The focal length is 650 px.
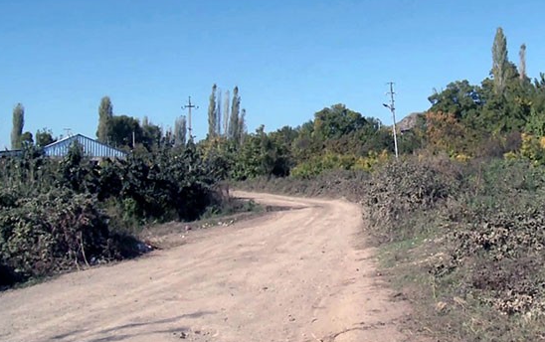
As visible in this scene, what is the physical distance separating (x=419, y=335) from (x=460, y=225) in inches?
167

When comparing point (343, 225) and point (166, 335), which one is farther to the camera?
point (343, 225)

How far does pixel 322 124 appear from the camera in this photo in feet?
245

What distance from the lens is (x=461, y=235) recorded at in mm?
10619

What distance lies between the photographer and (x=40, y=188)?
17809mm

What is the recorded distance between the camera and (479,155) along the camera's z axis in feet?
133

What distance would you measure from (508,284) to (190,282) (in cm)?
629

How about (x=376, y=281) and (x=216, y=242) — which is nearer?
(x=376, y=281)

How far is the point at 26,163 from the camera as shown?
22691mm

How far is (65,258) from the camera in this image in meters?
15.2

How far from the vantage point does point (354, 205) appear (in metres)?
33.9

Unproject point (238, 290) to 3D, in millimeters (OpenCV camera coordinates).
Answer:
(-618, 2163, 11693)

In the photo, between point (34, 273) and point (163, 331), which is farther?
point (34, 273)

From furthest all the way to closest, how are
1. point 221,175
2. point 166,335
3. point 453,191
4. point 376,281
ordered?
point 221,175 → point 453,191 → point 376,281 → point 166,335

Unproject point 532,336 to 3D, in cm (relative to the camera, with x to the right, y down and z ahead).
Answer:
(275, 175, 677)

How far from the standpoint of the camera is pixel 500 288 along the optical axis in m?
8.55

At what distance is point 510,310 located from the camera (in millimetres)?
7721

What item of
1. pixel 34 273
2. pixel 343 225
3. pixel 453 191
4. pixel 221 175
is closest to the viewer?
pixel 34 273

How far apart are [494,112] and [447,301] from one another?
43507 millimetres

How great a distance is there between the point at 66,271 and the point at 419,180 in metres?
9.82

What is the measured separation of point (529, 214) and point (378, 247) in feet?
20.2

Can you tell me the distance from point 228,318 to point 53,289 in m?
4.74

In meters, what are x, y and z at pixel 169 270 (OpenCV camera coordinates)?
(-2.27, 2.21, 14.35)
